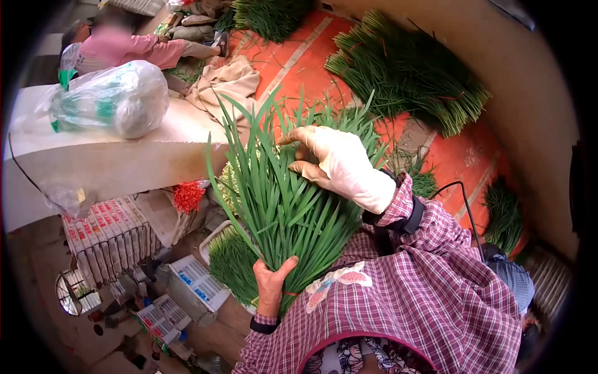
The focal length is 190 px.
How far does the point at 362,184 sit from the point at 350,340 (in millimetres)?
185

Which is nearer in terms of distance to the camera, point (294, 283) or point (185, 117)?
point (294, 283)

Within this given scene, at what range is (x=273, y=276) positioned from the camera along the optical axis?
0.335m

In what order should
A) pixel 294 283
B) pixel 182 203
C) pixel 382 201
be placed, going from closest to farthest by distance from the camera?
pixel 382 201, pixel 294 283, pixel 182 203

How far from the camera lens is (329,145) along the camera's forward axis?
0.233 m

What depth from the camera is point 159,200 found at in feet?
4.838

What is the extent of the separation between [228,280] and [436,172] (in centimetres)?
156.0

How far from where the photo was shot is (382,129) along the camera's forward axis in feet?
3.436

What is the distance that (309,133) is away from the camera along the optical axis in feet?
0.784

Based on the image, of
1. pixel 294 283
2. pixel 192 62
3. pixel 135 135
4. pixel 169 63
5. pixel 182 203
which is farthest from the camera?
pixel 192 62

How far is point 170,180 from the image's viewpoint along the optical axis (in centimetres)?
83.1

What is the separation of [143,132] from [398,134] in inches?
51.61

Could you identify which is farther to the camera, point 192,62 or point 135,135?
point 192,62

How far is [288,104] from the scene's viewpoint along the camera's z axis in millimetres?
1201

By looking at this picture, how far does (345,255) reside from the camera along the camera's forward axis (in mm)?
387

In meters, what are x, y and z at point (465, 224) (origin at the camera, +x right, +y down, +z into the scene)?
(1.355, 0.282, 1.020)

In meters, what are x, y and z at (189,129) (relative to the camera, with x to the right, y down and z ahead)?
(-0.559, -0.318, 0.881)

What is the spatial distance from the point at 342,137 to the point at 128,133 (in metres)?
0.638

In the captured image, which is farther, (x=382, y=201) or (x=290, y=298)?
(x=290, y=298)

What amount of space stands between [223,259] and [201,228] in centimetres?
69.1

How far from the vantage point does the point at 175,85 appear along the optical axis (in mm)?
1380

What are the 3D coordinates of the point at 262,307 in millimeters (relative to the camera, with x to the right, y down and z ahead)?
(-62, 235, 324)

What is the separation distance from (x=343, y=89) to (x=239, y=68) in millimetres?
774
